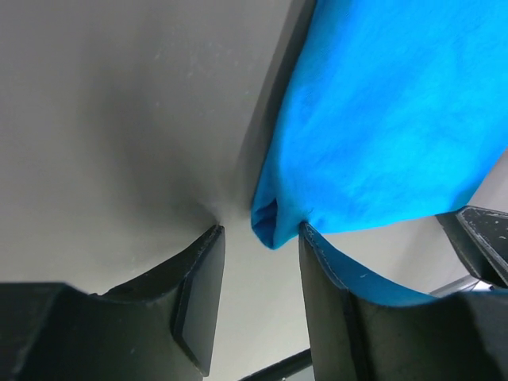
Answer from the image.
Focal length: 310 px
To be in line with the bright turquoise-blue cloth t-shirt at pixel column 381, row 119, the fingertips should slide 6.0cm to the right.
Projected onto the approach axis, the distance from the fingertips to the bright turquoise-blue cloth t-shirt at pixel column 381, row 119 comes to 4.5cm.
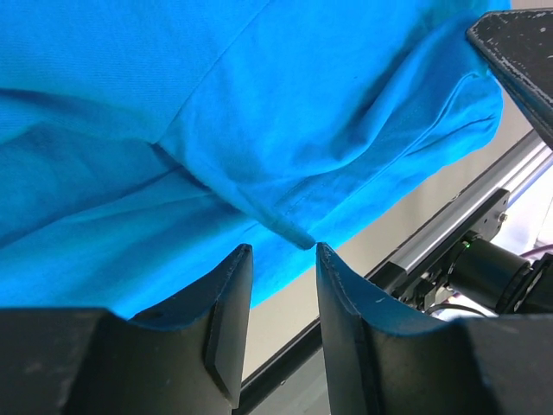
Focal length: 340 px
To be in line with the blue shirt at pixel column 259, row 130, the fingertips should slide 1.0cm to the left.
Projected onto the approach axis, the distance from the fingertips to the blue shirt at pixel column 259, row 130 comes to 3.1cm.
